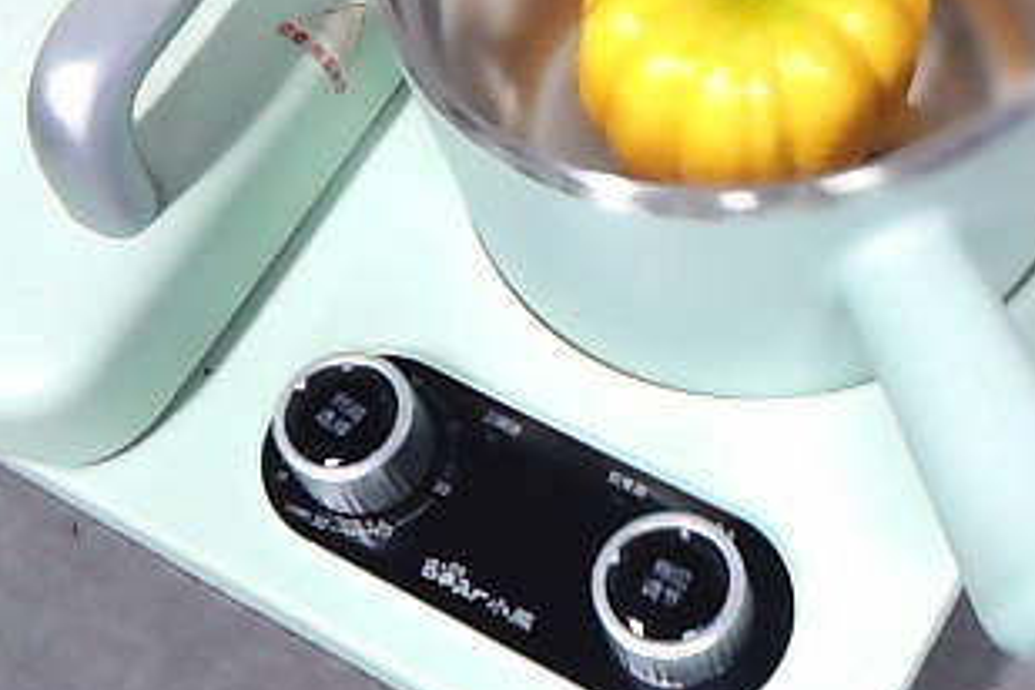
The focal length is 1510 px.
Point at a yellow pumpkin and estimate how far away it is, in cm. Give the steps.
Location: (755, 18)
Endpoints: (584, 21), (926, 21)
Size in the image = 926 − 584 = 342 px
Actual size ≈ 7.4 cm
Depth = focal length × actual size ÷ size in the image = 1510 × 7.4 ÷ 342 = 32.7 cm
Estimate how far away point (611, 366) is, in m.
0.356
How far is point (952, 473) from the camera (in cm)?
26.8
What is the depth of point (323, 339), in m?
0.370
